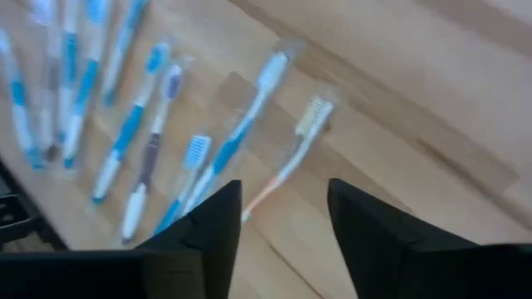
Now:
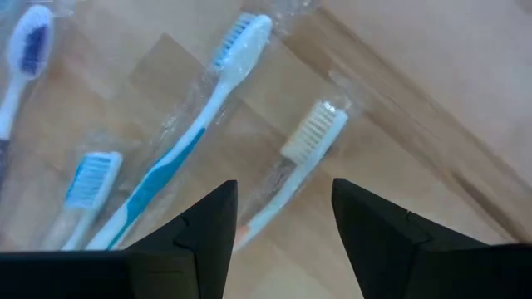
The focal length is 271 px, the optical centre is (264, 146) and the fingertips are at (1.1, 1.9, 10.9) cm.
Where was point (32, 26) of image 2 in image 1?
[172, 76]
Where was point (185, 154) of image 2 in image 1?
[242, 135]
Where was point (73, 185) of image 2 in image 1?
[185, 155]
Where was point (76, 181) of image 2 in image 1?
[187, 153]
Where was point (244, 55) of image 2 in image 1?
[272, 76]
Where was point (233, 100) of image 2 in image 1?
[268, 102]
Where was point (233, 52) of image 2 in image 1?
[266, 76]
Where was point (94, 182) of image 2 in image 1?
[196, 153]
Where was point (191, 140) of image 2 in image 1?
[244, 126]
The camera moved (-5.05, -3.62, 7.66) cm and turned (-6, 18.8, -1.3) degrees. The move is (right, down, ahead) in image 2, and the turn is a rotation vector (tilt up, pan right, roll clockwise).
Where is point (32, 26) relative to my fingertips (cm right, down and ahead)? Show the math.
In image 1: (172, 76)
Lens distortion: small, but there's too little parallax to triangulate reliably
Depth by eye ≈ 11.4 cm
Right of the camera = (x - centre x) × depth / focal length = (32 - 264) × 11.4 / 271 = -9.8 cm
Down from the camera = (y - centre y) × depth / focal length = (26 - 146) × 11.4 / 271 = -5.0 cm
Offset = (right, down, depth) - fingertips = (-9.8, -5.0, 11.4) - (1.1, 1.9, 10.9) = (-10.9, -6.9, 0.5) cm
Is that point where the fingertips would close? no
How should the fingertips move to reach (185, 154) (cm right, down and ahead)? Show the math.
In image 1: (242, 135)
Lens distortion: small
With the camera's turn undone = (242, 135) rotated by (6, -18.8, 1.3) degrees = (146, 102)
Disparity in y = 102 - 154 = -52 px
Pixels from centre = 102 - 146 = -44 px
Depth = (focal length × move down - pixels from centre × move ahead) / disparity = (271 × (-3.62) - (-44) × 7.66) / (-52) = (-981.02 - (-337.04)) / (-52) = -643.98 / (-52) = 12.4 cm
Right of the camera = (x - centre x) × depth / focal length = (185 - 264) × 12.4 / 271 = -3.6 cm
Down from the camera = (y - centre y) × depth / focal length = (154 - 146) × 12.4 / 271 = 0.4 cm
Offset = (right, down, depth) - fingertips = (-3.6, 0.4, 12.4) - (1.1, 1.9, 10.9) = (-4.7, -1.5, 1.5) cm
Is that point where the fingertips would close? no
